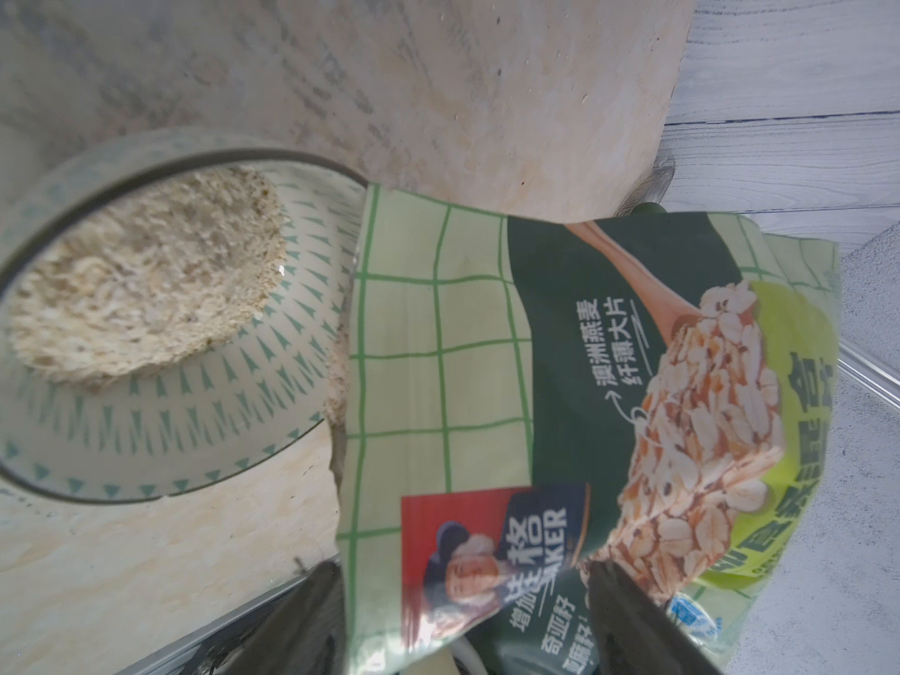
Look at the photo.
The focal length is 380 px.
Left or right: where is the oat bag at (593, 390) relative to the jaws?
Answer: right
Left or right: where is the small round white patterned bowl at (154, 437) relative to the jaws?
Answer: left
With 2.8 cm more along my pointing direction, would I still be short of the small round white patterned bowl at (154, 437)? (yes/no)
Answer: yes
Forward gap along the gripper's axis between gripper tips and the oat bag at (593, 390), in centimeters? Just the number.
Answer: 2.4
